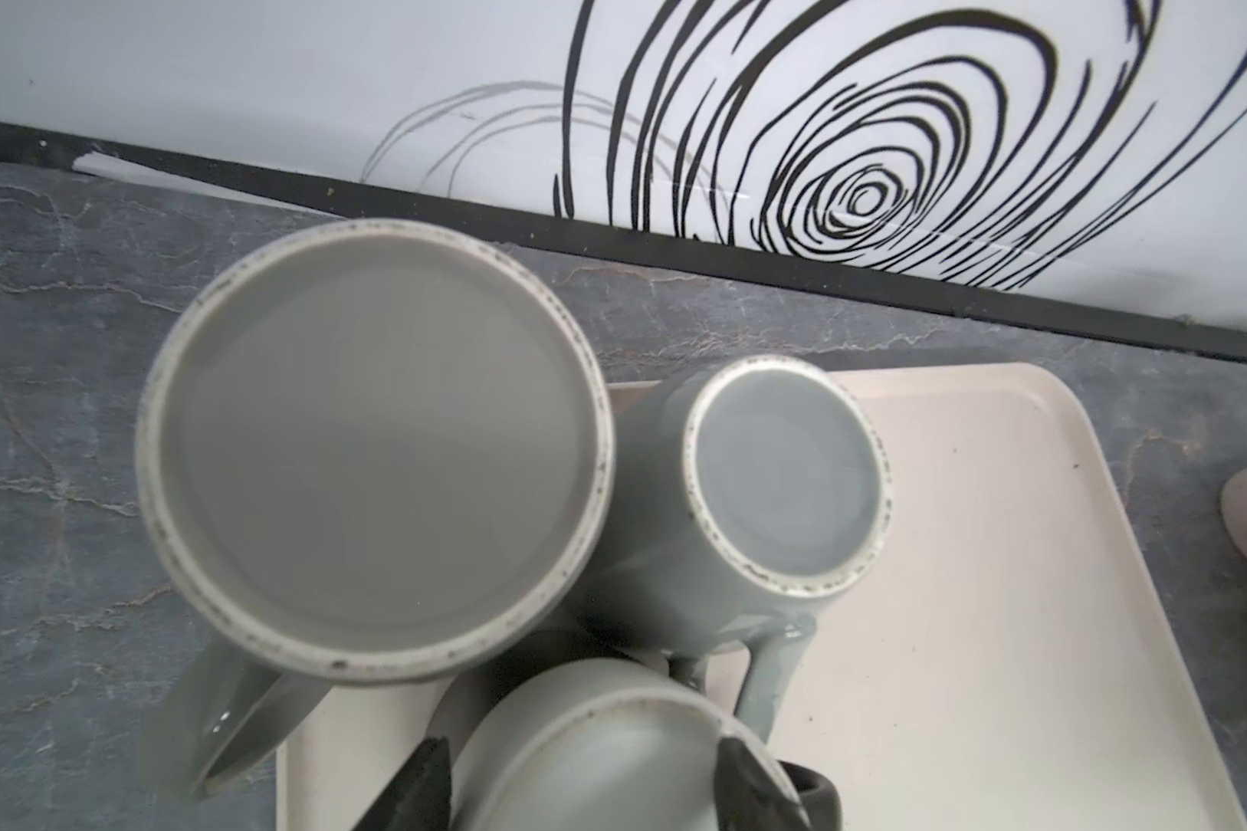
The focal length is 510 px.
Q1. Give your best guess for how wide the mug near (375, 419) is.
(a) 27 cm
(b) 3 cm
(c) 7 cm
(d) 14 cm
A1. c

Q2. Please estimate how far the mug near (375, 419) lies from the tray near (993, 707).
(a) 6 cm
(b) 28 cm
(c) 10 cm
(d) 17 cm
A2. b

